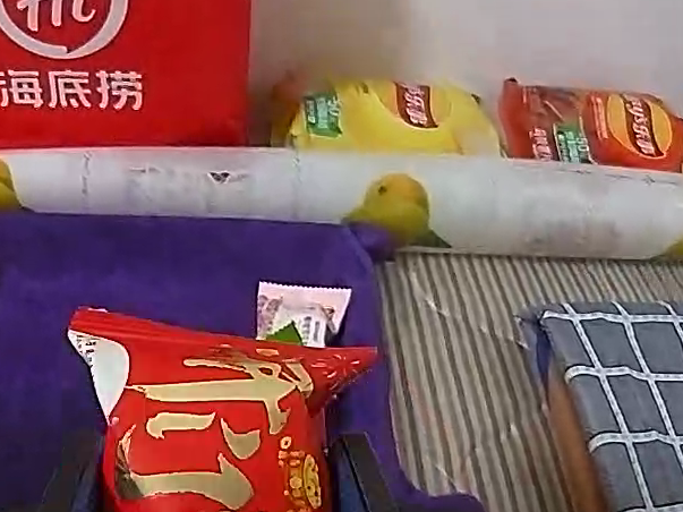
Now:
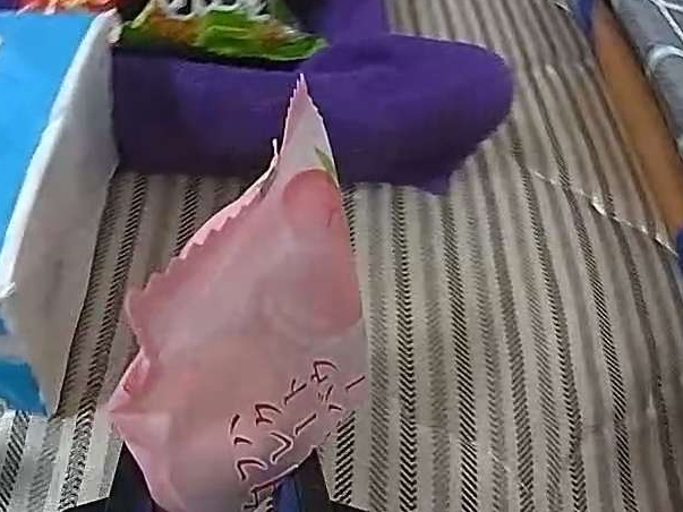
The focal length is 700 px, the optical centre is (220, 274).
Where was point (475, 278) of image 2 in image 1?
out of view
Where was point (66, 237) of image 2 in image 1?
out of view
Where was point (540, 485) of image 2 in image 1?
out of view
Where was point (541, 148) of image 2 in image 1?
out of view
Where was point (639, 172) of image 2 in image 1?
out of view
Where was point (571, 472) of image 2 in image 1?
out of view
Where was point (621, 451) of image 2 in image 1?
out of view
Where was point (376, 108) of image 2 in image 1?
out of view
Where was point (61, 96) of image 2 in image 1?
out of view
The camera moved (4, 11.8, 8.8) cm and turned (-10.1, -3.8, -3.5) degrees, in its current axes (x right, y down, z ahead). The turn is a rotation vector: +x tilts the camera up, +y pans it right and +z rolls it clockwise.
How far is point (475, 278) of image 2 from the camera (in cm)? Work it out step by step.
Same point in image 1: out of view, so can't triangulate
Depth ≈ 19.5 cm
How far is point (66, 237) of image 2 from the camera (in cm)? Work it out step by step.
Same point in image 1: out of view, so can't triangulate
Depth ≈ 15.9 cm
